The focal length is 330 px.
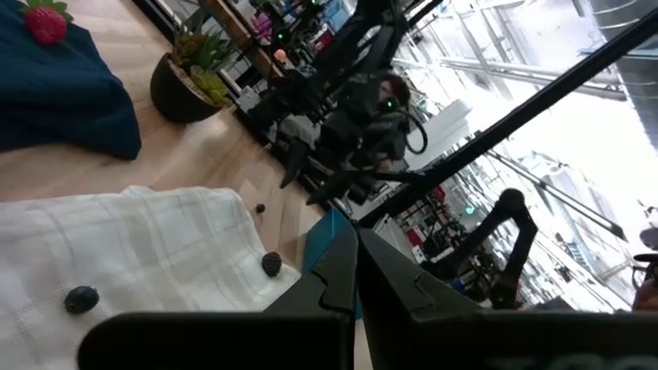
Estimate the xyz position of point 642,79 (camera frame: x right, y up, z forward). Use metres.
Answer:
(2.100, 0.736, 2.233)

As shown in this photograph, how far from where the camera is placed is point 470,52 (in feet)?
13.529

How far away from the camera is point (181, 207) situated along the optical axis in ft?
0.994

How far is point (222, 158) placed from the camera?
0.538 meters

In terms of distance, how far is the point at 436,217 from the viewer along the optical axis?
385.5cm

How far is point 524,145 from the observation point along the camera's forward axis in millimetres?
4210

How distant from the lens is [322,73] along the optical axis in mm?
700

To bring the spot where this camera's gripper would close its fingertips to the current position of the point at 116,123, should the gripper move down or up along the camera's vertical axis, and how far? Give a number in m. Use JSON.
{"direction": "up", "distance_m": 0.082}

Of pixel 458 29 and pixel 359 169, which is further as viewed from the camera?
pixel 458 29

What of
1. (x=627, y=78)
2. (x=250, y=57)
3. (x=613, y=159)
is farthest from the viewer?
(x=613, y=159)

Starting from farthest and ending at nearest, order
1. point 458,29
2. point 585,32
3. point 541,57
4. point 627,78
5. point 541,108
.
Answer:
point 458,29 → point 541,57 → point 585,32 → point 627,78 → point 541,108

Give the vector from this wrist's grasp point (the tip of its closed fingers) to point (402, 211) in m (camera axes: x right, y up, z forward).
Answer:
(0.172, -0.039, 0.745)

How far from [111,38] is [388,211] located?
65.9 cm

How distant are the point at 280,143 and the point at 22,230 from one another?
24.53 inches

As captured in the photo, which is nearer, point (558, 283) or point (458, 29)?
point (558, 283)

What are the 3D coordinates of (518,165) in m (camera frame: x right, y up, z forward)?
(2.344, 0.282, 4.144)

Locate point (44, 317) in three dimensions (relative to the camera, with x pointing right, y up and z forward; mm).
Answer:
(-147, -66, 169)

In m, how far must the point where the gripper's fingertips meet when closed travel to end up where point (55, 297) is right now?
0.177

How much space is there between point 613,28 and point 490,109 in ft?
5.836

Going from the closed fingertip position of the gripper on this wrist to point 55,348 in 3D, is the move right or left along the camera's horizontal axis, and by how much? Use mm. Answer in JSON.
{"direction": "left", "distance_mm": 148}

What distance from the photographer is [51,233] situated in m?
0.189

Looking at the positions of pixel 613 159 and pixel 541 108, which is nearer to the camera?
pixel 541 108

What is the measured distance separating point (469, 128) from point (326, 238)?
12.764ft

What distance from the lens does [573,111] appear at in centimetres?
331.4

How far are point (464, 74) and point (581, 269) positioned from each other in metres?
2.688

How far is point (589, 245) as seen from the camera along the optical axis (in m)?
3.807

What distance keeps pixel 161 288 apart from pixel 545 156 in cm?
470.5
